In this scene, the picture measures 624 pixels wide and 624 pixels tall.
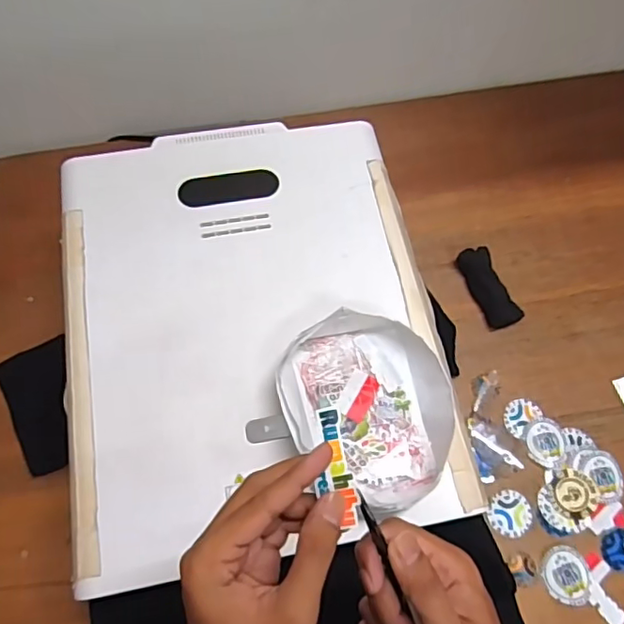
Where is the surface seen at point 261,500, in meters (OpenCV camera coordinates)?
(-0.027, 0.102, 0.303)

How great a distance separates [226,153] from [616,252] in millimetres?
619

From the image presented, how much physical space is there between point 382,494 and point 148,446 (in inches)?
9.39

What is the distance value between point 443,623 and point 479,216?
0.690 metres

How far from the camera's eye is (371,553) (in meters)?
0.330

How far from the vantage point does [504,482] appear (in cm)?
72.3

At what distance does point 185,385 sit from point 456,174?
0.649m

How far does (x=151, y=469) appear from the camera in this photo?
55.5 cm

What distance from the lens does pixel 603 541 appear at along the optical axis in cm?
69.5

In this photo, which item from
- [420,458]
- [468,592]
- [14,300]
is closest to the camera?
[468,592]

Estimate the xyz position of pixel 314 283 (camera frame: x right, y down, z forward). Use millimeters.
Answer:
(3, -33, 643)

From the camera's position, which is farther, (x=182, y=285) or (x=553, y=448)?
(x=553, y=448)

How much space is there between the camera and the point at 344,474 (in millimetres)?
320

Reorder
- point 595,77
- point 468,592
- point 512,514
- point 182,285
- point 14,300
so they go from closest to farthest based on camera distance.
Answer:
point 468,592, point 182,285, point 512,514, point 14,300, point 595,77

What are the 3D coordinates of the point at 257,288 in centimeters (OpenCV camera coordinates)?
(-6.2, -2.7, 63.9)

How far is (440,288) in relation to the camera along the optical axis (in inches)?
32.90

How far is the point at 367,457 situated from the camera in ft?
1.834

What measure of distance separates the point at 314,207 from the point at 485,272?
30.3cm

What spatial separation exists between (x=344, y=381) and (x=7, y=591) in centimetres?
45.3

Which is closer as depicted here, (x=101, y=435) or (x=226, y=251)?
(x=101, y=435)

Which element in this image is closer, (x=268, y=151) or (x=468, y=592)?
(x=468, y=592)

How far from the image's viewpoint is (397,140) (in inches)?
39.20

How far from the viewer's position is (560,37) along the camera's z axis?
109.9cm
